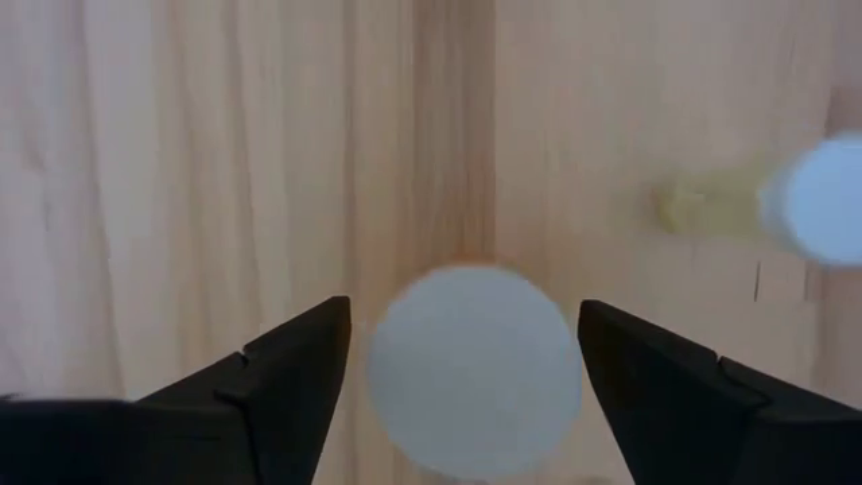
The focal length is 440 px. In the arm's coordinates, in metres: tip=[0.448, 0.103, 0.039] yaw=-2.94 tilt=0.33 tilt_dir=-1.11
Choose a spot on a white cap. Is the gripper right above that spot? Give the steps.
White cap: at (812, 193)
Going straight down, the gripper lands at: (474, 322)
Gap right in the image ~ 0.064 m
Gap up in the image ~ 0.030 m
Image right, in the arm's axes = (cos(yaw), sin(yaw)) = (cos(-2.94), sin(-2.94)) = (-0.980, -0.200)
Image up, in the arm's axes = (-sin(yaw), cos(yaw)) = (0.200, -0.980)
Move = gap right * image right + gap up * image up = 0.064 * (-0.980, -0.200) + 0.030 * (0.200, -0.980) = (-0.057, -0.042) m
New position = tip + move = (0.448, 0.103) + (-0.057, -0.042) = (0.391, 0.061) m
Distance to move = sqrt((-0.057)**2 + (-0.042)**2) = 0.071 m
Lined up (within 0.02 m)? 0.071 >= 0.02, so no
